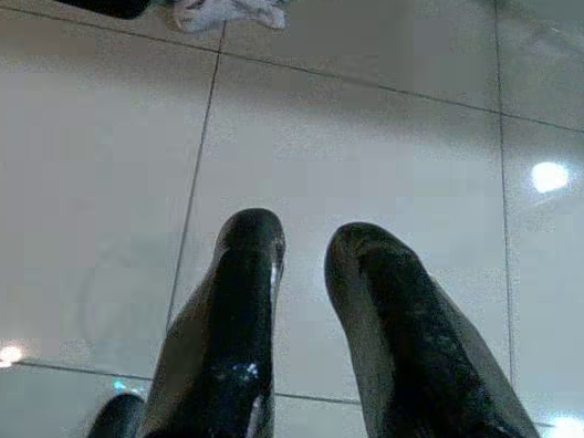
the spot at pixel (x=576, y=267) camera range (cm) = 84
measured depth of the spot at pixel (x=438, y=362) (cm) = 6
camera range to the spot at pixel (x=460, y=4) (cm) = 90
the spot at pixel (x=52, y=378) depth from viewpoint (cm) = 59
farther item, the spot at pixel (x=144, y=183) vs the spot at pixel (x=569, y=292) = spot at pixel (x=569, y=292)
estimated 3D distance, the spot at pixel (x=576, y=267) to the spot at pixel (x=144, y=183) (cm) = 78
the spot at pixel (x=497, y=174) range from camera (cm) = 83
